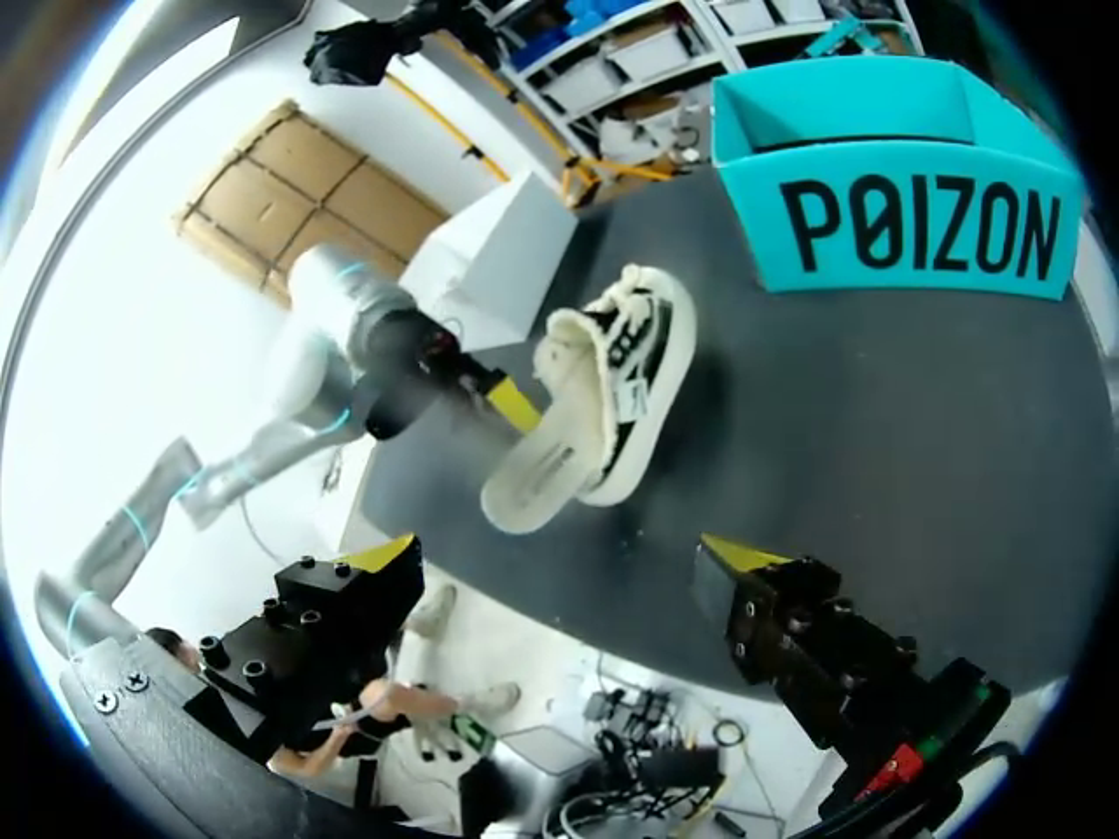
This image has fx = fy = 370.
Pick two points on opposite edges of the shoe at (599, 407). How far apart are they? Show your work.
Actual size: about 11.8 cm
Edge pixels: (541, 384), (660, 431)
Size in pixels = sqrt((660 - 541)^2 + (431 - 384)^2) = 128 px
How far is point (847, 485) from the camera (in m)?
0.211
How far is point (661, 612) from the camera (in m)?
0.261
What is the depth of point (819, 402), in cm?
25.1
